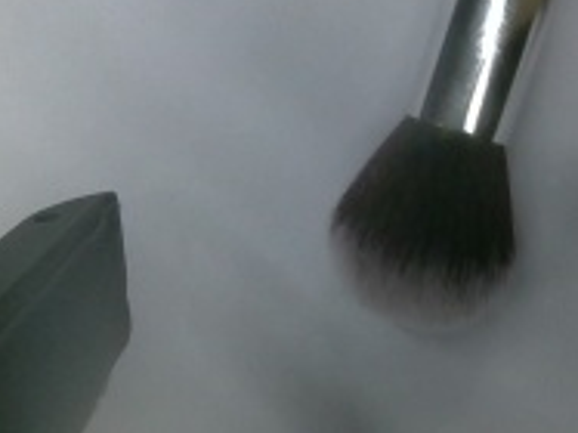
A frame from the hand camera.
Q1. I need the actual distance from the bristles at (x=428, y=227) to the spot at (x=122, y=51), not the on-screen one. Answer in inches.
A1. 3.2 inches

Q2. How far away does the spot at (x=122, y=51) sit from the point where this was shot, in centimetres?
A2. 15.2 centimetres

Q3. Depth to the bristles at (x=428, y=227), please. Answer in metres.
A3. 0.114 metres

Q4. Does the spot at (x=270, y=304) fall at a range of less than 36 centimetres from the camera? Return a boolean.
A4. True

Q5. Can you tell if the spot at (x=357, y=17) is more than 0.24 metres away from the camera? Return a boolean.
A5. False

